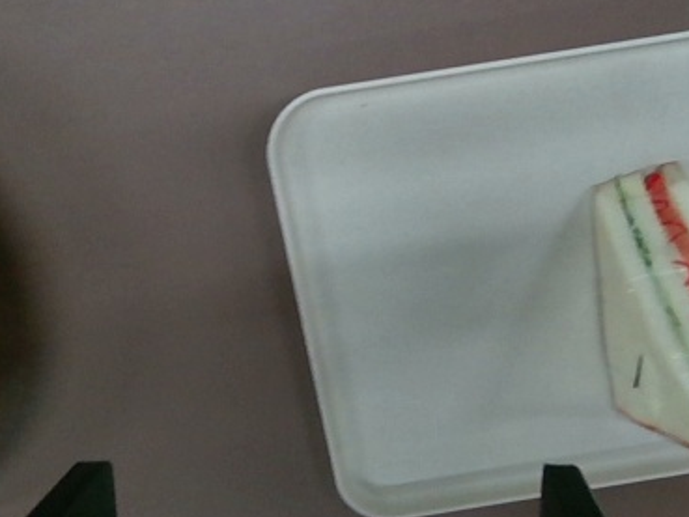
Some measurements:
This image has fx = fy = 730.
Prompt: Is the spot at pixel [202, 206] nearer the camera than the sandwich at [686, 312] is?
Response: Nope.

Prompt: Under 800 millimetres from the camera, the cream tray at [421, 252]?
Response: Yep.

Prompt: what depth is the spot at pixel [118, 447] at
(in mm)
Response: 445

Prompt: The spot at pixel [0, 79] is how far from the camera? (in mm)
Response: 372

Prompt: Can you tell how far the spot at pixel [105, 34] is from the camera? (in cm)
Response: 36.4

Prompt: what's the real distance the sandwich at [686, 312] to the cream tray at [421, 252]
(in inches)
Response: 5.5

